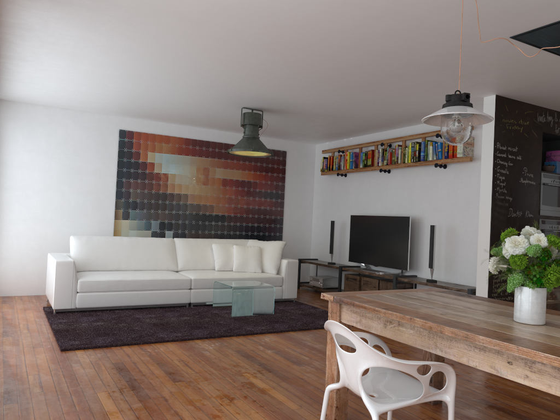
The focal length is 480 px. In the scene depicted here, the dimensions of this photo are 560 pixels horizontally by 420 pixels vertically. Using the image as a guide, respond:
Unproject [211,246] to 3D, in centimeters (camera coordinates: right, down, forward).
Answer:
(-95, 51, 679)

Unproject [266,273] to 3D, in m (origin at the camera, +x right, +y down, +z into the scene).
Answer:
(-0.18, 0.87, 6.66)

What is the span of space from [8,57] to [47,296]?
276 cm

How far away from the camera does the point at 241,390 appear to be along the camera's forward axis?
10.6 feet

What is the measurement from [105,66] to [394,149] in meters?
3.87

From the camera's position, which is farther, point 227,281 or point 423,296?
point 227,281

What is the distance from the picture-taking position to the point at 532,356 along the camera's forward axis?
1.72 m

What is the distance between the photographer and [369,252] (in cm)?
691

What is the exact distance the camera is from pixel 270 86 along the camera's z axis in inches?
195

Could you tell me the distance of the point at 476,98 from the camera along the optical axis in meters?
5.02

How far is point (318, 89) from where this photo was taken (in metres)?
4.98

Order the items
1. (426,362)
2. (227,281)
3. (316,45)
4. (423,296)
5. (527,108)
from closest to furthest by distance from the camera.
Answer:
(426,362)
(423,296)
(316,45)
(527,108)
(227,281)

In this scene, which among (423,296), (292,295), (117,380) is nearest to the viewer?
(423,296)

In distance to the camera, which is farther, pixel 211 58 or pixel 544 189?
pixel 544 189

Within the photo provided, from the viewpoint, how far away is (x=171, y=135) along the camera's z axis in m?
7.28

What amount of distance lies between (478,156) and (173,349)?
3990 mm

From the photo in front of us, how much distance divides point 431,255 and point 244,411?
11.9 feet

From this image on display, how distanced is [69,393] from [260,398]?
3.94 ft

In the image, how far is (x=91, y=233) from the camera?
22.1 ft

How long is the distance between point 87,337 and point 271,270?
282cm

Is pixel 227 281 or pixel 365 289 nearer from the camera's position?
pixel 227 281

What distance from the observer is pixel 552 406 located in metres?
3.23

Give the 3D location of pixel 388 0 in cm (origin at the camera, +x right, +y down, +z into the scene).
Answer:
(65, -127, 294)
